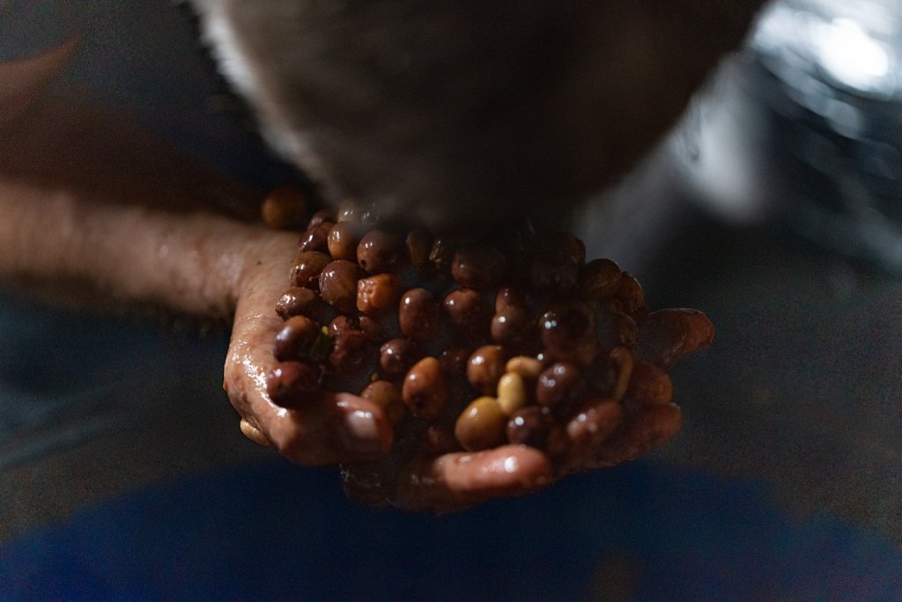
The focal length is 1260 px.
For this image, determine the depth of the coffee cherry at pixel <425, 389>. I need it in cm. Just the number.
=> 32
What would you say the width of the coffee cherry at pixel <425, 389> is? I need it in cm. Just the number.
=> 1
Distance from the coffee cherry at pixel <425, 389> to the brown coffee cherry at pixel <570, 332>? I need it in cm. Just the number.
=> 4
